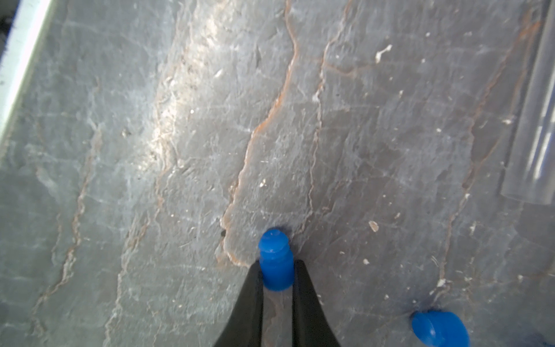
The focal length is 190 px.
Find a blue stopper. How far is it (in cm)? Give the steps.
Pixel: (275, 255)
Endpoints: (259, 262), (293, 257)
Size in the image = √((293 − 259)² + (262 − 257)²) = 34 px
Actual size ≈ 1.5 cm
Distance = focal length × actual size ÷ size in the image = 190 × 1.5 ÷ 34 = 8.4 cm
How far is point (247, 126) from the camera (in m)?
0.085
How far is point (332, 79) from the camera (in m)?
0.083
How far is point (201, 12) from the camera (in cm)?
7.5
